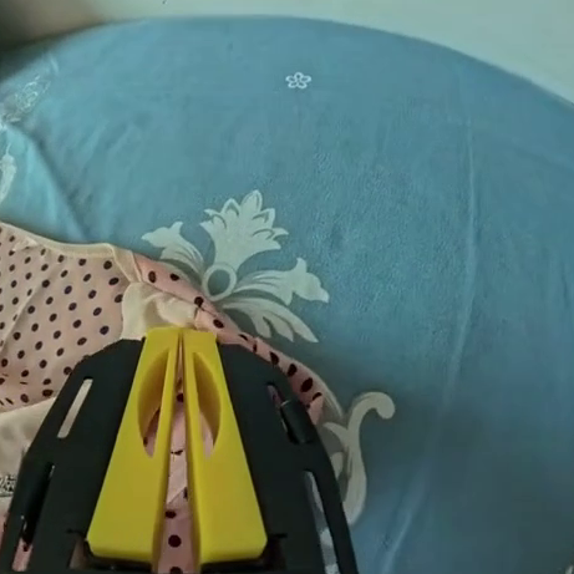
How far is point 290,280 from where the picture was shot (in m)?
0.227

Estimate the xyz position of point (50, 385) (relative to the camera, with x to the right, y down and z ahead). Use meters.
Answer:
(-0.161, 0.066, 0.196)

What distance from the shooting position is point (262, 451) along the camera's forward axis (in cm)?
7.4

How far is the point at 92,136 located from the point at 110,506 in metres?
0.366

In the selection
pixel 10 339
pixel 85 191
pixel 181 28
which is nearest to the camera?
pixel 10 339

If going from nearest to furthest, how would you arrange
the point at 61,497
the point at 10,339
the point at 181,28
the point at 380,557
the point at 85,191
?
the point at 61,497
the point at 380,557
the point at 10,339
the point at 85,191
the point at 181,28

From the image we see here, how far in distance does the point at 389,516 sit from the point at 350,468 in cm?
3.5

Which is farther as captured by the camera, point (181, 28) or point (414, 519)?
point (181, 28)

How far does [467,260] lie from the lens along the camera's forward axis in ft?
0.757

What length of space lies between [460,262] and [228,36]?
1.188 feet

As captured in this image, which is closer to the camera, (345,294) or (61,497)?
(61,497)

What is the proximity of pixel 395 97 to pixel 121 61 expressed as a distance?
33.5cm

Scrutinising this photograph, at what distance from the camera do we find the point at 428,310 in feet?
0.710

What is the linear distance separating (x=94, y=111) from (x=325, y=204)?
28.6cm

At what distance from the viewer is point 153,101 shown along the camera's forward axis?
1.065ft

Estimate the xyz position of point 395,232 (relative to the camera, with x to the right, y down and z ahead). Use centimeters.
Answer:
(7.5, -3.8, 24.1)

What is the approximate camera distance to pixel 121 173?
281 mm

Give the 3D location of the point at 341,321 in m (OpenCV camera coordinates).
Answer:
(0.033, 0.020, 0.214)

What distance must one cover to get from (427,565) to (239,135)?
331 millimetres

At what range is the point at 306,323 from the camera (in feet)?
0.703

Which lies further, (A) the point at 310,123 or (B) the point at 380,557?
(A) the point at 310,123

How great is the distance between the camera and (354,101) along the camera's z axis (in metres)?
0.302

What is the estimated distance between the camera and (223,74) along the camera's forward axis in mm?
335
